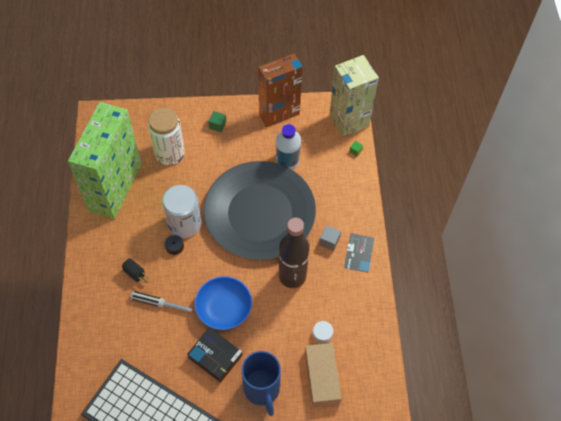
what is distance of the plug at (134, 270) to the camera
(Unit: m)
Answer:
1.63
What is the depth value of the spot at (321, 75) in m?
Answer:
2.98
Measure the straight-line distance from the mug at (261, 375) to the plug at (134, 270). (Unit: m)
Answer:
0.34
